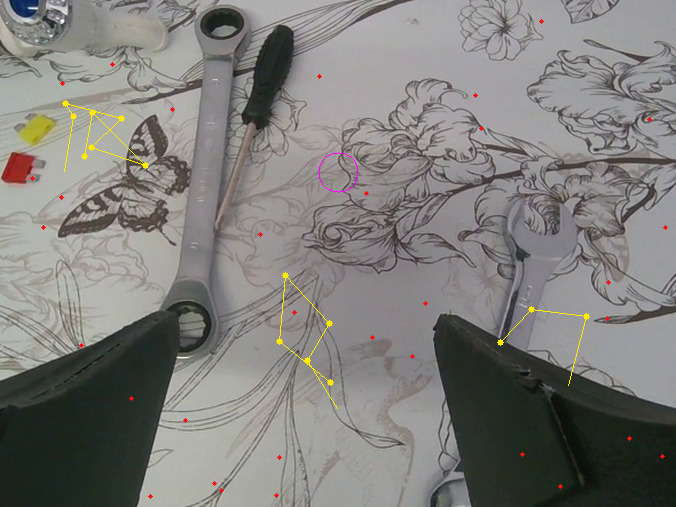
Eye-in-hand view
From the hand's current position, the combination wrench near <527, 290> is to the right.
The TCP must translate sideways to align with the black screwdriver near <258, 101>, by 3 cm to the left.
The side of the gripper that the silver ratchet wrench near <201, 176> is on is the left.
